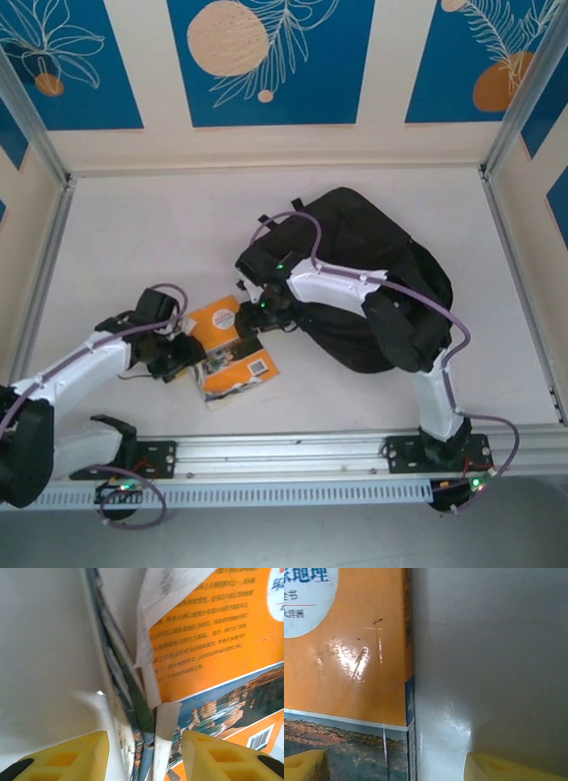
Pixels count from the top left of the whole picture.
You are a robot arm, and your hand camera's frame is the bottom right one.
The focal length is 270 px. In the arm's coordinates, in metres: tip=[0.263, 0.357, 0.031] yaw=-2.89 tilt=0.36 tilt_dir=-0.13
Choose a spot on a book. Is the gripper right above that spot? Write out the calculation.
Book: pixel (310, 651)
Spot straight below the gripper: (401, 755)
Gap right in the picture ≈ -0.033 m
Gap up in the picture ≈ 0.035 m
Picture right, in the arm's axes = (cos(yaw), sin(yaw)) = (cos(-2.89), sin(-2.89)) = (-0.969, -0.249)
Picture up, in the arm's axes = (-sin(yaw), cos(yaw)) = (0.249, -0.969)
Move = gap right · picture right + gap up · picture up = -0.033 · (-0.969, -0.249) + 0.035 · (0.249, -0.969) = (0.041, -0.026) m
Target = tip + move = (0.263, 0.357) + (0.041, -0.026) = (0.304, 0.331) m
Length of the move = √(0.041² + (-0.026)²) = 0.049 m
Lined up (within 0.02 m)? 0.049 ≥ 0.02, so no
